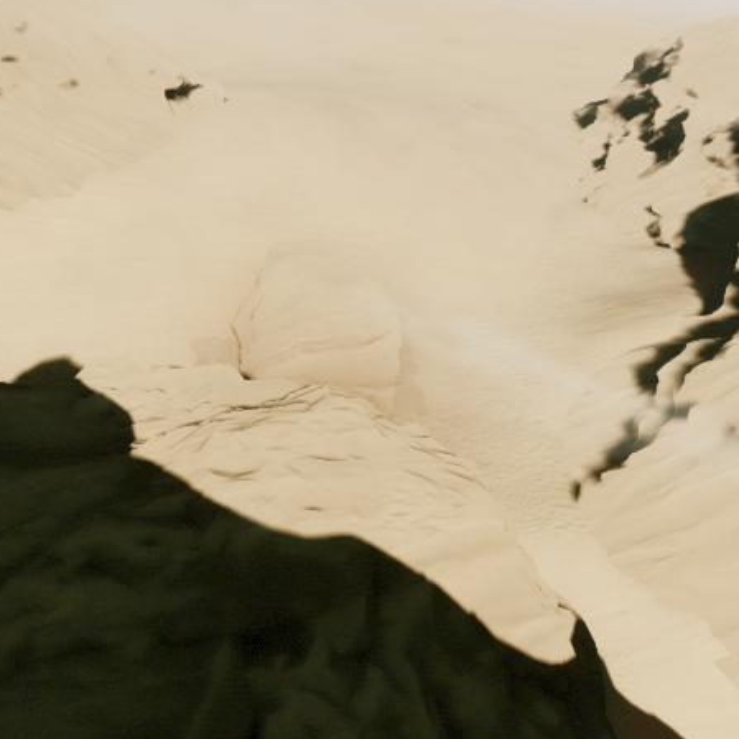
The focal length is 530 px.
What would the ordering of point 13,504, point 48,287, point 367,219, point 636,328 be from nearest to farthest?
point 13,504, point 48,287, point 636,328, point 367,219

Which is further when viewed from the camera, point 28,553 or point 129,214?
point 129,214

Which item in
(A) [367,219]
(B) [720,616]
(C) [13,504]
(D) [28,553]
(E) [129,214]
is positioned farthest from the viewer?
(A) [367,219]

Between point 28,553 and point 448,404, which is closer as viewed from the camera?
point 28,553

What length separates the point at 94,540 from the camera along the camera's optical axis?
10863 millimetres

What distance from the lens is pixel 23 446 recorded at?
14.0m

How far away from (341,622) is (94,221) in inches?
1142

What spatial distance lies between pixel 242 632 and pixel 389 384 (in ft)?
56.0

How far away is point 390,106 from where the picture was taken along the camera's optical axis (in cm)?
5445

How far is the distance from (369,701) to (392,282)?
87.8 ft

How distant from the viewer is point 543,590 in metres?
14.9

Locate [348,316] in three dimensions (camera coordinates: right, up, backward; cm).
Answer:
(-117, 279, -2664)

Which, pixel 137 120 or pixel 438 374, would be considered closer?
pixel 438 374

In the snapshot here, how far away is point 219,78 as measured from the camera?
71955 mm

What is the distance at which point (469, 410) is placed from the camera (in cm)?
2994

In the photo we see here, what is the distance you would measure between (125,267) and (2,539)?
70.7 feet

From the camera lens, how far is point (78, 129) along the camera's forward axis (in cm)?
3205

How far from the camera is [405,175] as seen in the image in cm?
4209

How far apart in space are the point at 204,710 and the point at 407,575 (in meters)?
4.61

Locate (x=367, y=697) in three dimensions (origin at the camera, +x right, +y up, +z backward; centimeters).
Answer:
(-10, -576, -1023)

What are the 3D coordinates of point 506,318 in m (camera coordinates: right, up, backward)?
(8.83, 3.58, -35.59)

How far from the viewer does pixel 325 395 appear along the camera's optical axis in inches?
589

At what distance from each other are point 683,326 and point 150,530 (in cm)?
3351
